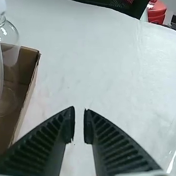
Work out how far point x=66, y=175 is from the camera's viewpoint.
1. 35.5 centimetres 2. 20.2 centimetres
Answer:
2
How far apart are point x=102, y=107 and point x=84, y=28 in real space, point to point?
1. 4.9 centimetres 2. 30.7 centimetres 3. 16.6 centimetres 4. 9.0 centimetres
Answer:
3
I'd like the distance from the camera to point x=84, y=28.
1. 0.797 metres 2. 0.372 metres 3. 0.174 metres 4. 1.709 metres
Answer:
2
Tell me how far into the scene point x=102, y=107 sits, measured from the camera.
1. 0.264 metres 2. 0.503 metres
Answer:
1
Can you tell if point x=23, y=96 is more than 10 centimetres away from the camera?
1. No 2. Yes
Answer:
2
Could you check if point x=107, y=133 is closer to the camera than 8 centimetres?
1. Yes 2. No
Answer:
2
